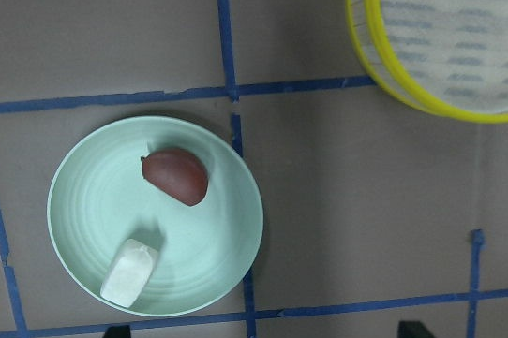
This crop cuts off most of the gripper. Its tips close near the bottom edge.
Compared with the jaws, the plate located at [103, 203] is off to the left.
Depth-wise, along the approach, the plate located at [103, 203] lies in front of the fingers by 26.8 centimetres.
